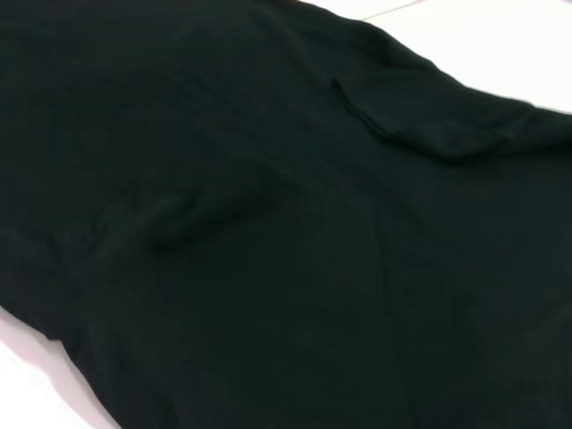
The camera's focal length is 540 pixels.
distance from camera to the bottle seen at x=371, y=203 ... Not in view.
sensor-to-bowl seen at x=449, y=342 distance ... No bowl in this image.
shirt (x, y) ... x=287, y=231
